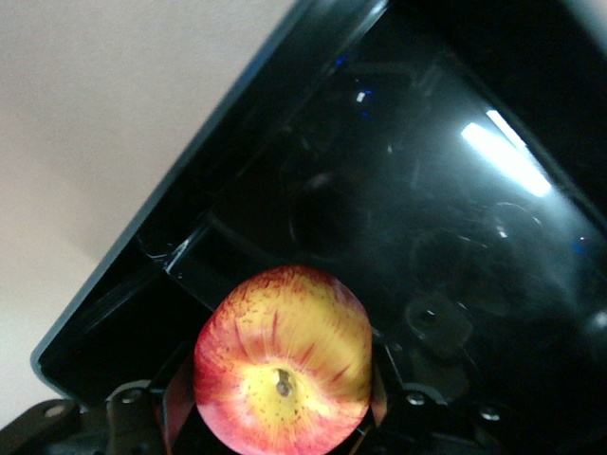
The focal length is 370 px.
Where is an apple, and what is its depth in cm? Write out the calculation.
Location: (283, 350)
Endpoints: (194, 360), (370, 360)
Span in the image = 370 − 194 = 176 px
Real span ≈ 6.4 cm
Distance from the camera = focal length × real span / span in the image = 370 × 6.4 / 176 = 13.5 cm
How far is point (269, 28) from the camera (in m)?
0.189
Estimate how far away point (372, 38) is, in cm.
18.3
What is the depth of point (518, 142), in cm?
19.1
